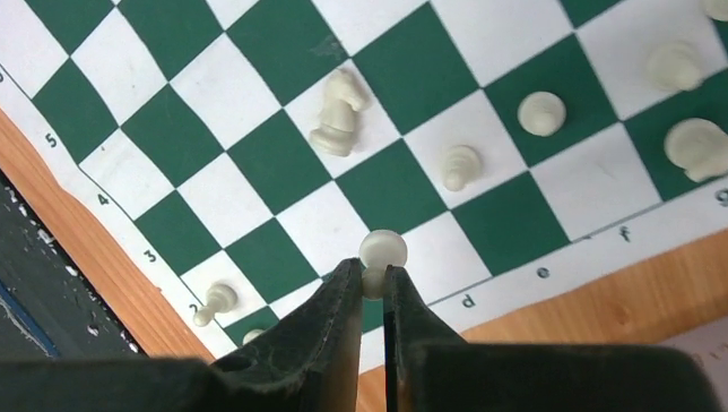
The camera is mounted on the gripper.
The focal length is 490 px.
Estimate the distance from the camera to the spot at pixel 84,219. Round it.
27 cm
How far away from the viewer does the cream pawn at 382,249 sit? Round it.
16 cm
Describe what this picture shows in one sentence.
A dark gripper holds a cream chess piece above a green-and-white chessboard with other cream pieces on it, resting on a wooden surface.
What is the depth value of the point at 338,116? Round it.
19 cm
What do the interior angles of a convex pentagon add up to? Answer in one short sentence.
They add up to 540 degrees.
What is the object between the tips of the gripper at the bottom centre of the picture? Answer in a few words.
A cream chess piece
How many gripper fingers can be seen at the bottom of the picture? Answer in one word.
Two
